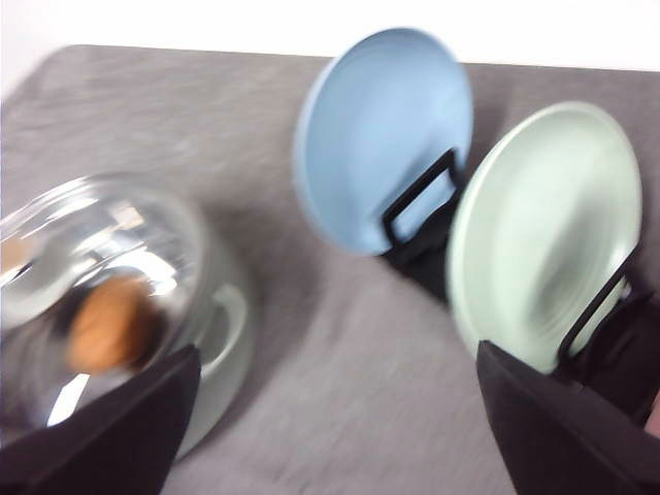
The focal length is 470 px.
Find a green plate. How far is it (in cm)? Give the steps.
Position in the image: (549, 219)
Endpoints: (466, 343), (614, 120)
Size in pixels = √((614 − 466)² + (343 − 120)²) = 268 px
Physical size ≈ 20.1 cm
Depth = focal length × physical size / size in pixels = 470 × 20.1 / 268 = 35.2 cm
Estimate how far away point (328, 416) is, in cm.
41.2
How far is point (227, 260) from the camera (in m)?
0.426
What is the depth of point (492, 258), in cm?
34.4
